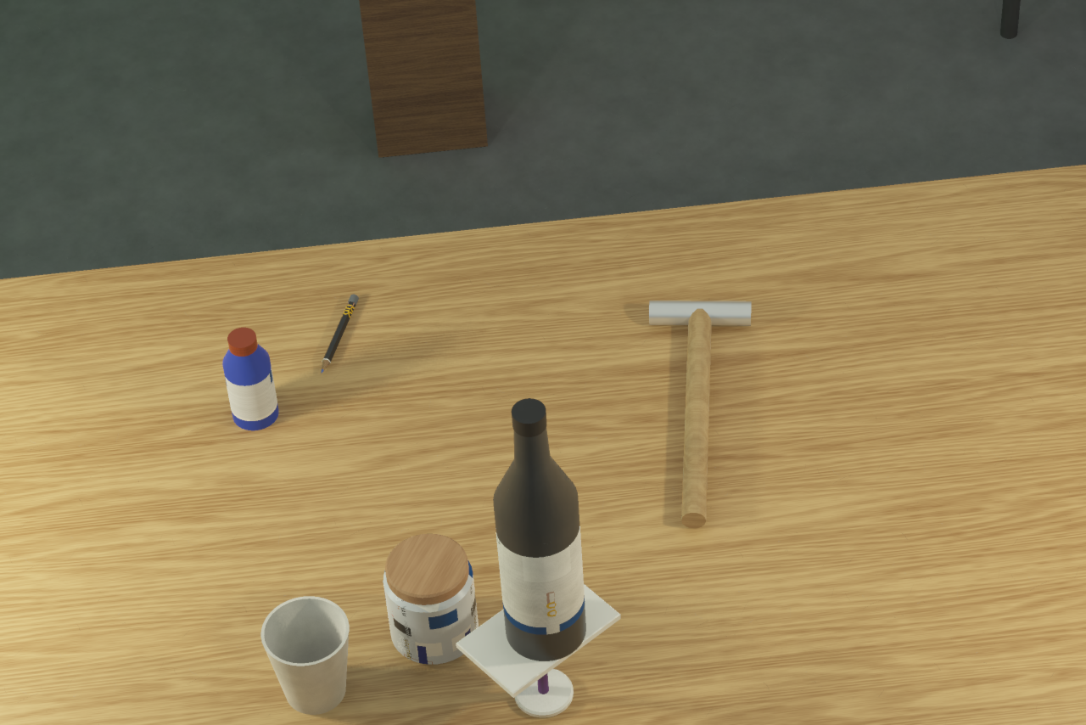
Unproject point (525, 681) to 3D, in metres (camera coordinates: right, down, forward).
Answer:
(-0.016, 0.294, 2.557)

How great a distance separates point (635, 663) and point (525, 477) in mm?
352

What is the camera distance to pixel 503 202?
430.8 cm

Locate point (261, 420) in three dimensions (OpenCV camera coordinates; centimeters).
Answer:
(-29.8, 6.1, 292.6)

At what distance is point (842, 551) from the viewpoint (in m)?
2.779

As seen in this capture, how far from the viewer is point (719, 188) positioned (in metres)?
4.305

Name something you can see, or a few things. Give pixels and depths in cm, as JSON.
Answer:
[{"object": "jar", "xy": [429, 598], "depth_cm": 263.0}, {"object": "hammer", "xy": [697, 388], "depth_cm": 291.0}]

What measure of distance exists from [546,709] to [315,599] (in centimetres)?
24.6

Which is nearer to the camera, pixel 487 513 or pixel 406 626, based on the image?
pixel 406 626

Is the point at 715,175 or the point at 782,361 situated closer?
the point at 782,361

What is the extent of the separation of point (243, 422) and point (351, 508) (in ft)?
0.547

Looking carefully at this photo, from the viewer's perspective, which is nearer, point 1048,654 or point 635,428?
point 1048,654

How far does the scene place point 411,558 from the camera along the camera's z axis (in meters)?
2.662

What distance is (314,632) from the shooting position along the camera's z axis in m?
2.679

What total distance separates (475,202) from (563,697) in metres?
1.752

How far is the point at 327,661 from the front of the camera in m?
2.603

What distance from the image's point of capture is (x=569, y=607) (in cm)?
252.9

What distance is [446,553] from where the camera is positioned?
266.4cm
